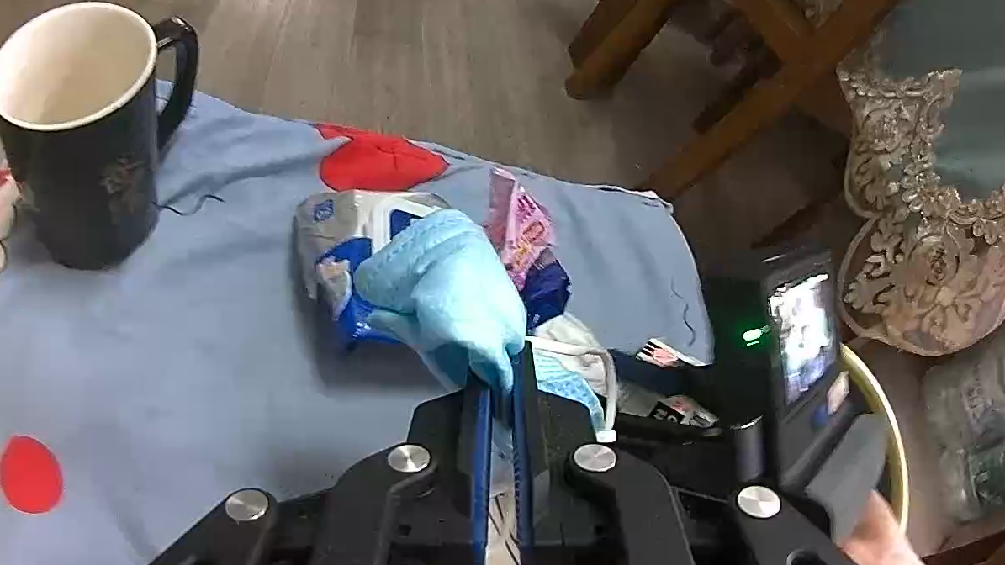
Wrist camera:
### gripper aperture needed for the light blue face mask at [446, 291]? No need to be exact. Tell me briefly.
Probably around 4 cm.

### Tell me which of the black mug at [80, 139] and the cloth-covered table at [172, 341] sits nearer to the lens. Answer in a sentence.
Pretty sure it's the black mug.

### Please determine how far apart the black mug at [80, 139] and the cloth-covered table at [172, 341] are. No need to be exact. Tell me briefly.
approx 11 cm

